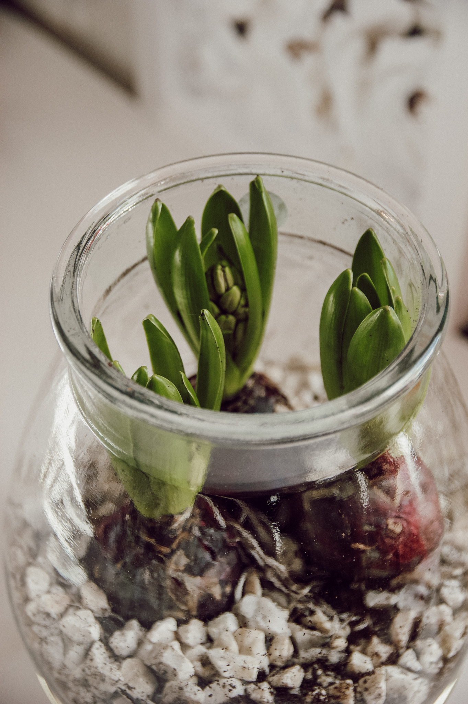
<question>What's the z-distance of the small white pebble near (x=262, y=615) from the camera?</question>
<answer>0.307 m</answer>
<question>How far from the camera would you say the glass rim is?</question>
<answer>0.277 m</answer>
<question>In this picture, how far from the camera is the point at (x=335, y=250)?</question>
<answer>0.371 m</answer>
